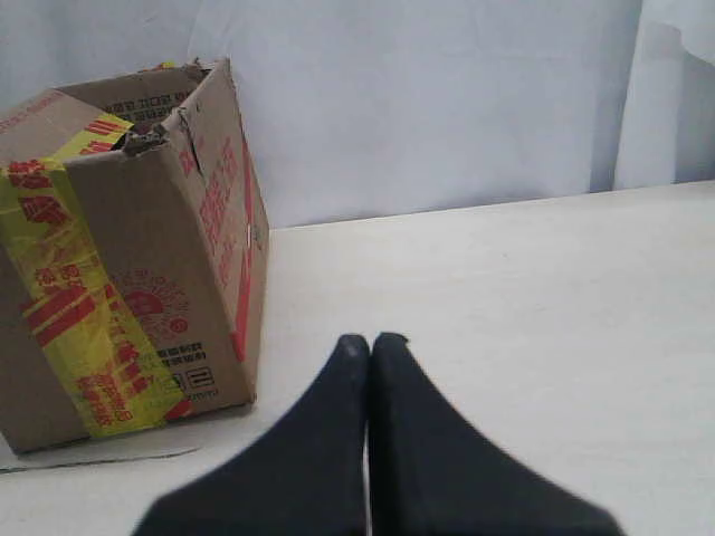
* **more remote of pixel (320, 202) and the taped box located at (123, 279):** pixel (320, 202)
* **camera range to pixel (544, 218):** 61 centimeters
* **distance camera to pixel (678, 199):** 62 centimeters
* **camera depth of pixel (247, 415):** 39 centimeters
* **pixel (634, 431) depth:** 33 centimeters
